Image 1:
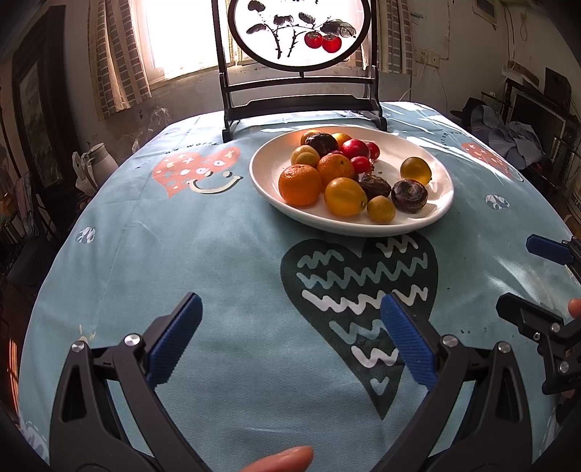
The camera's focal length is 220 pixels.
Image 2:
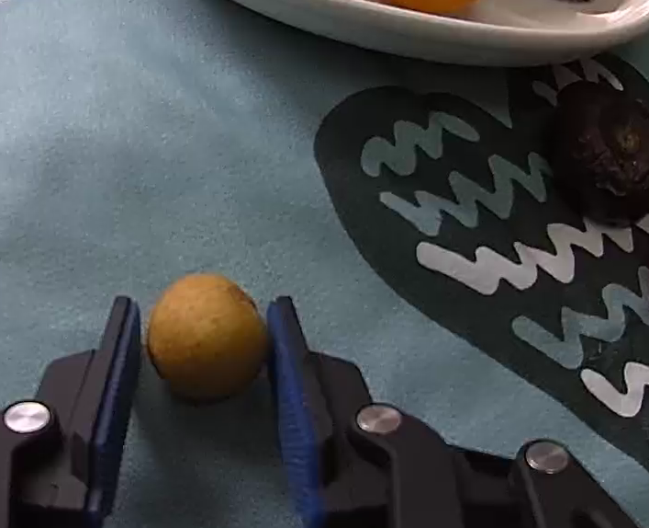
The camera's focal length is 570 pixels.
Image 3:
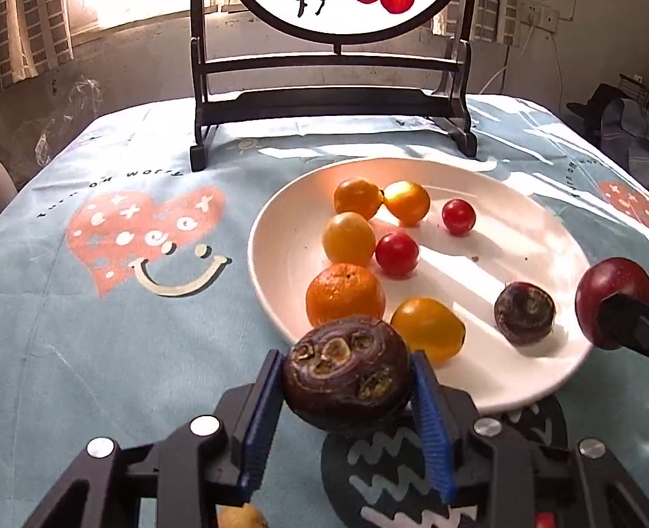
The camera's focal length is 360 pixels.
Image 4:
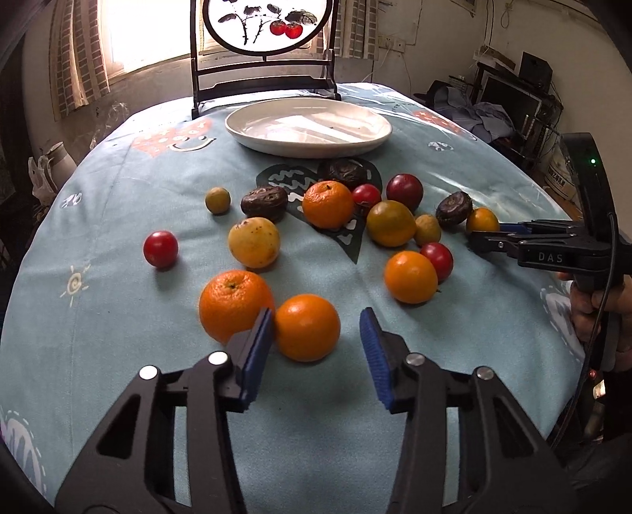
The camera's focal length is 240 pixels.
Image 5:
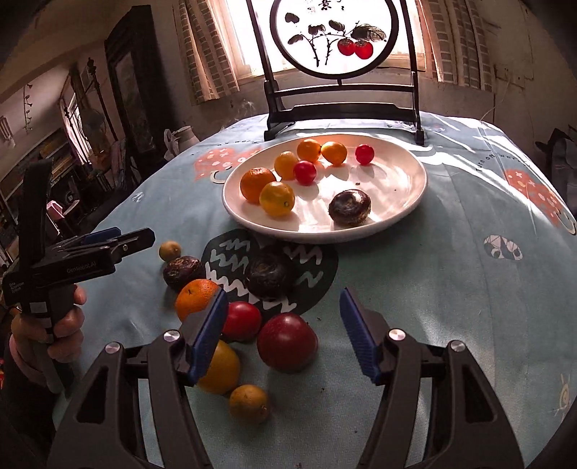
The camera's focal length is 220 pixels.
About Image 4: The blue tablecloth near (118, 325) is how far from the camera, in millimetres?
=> 131
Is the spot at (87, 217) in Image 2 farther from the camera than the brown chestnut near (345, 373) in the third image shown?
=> yep
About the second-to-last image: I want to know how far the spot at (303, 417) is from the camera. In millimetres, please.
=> 110
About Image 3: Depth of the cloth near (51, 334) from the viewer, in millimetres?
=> 202
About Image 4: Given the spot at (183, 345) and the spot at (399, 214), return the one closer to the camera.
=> spot at (183, 345)
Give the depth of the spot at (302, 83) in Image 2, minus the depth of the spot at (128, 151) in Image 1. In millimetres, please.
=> -844
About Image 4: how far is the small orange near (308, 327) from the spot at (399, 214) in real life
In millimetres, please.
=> 120
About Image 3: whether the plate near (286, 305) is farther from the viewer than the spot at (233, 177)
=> nope
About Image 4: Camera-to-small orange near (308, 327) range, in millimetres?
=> 112
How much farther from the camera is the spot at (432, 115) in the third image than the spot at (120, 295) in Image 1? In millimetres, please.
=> 297
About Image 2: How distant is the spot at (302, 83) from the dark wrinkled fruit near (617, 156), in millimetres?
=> 101
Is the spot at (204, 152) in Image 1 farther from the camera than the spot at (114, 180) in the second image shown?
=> yep
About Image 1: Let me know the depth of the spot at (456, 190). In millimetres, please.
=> 253
